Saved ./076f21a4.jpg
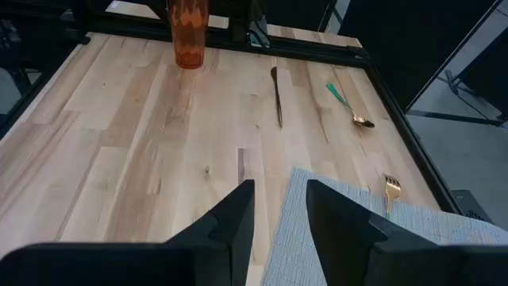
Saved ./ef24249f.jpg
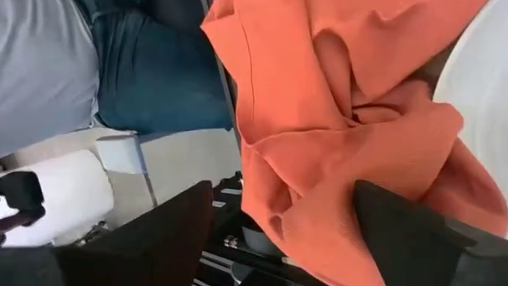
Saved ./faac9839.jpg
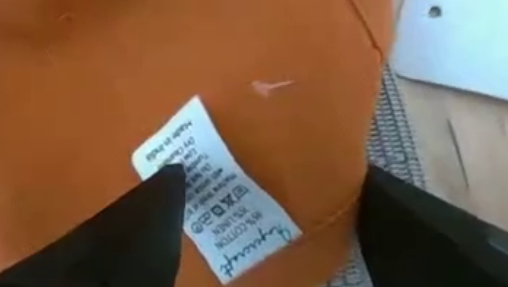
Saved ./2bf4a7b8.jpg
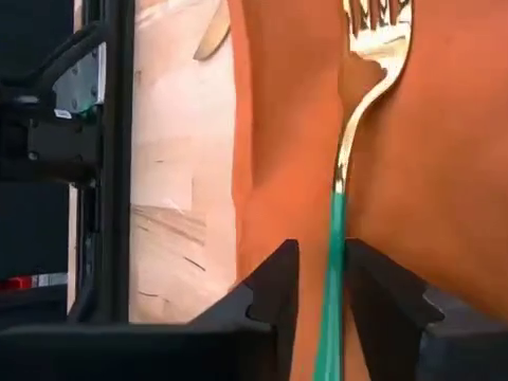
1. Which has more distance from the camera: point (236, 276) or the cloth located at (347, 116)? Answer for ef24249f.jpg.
I'd go with point (236, 276).
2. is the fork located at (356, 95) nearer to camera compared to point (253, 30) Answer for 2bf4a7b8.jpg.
Yes.
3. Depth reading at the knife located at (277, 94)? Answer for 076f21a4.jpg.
Somewhere near 579 millimetres.
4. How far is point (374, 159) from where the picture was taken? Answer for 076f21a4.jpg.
About 503 millimetres from the camera.
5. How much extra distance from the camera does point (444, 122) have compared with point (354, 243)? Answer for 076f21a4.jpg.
Point (444, 122) sits 1990 millimetres further back.
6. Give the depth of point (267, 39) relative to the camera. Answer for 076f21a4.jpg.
Its depth is about 676 millimetres.
